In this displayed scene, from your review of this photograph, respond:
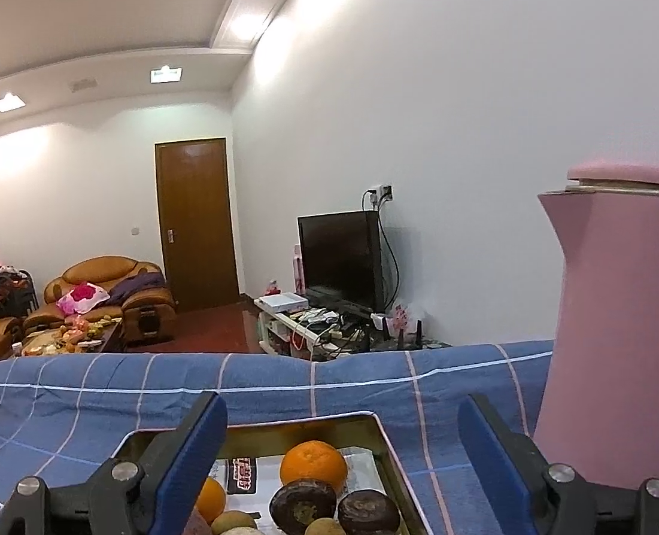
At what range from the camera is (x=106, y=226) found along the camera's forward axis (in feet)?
12.188

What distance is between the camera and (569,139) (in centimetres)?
84.5

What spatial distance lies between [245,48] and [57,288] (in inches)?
124.75

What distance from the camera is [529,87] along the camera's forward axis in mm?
923

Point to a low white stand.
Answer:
(279, 321)

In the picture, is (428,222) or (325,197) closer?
(428,222)

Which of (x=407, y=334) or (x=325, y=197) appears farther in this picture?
(x=325, y=197)

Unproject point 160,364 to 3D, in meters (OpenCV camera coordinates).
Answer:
(-0.180, 0.099, 0.350)

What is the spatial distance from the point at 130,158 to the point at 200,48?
1566mm

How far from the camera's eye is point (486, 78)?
106.9cm

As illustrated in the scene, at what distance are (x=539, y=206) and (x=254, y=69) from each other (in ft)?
10.921

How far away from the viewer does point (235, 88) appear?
4.072 meters

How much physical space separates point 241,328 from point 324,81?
7.861 ft

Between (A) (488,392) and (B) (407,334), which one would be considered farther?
(B) (407,334)

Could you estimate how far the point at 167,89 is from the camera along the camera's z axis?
388.0 centimetres

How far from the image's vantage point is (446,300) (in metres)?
1.407

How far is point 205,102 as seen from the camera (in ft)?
13.750

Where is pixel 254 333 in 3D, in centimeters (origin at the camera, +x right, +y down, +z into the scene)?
(-70.4, 60.8, 333.5)
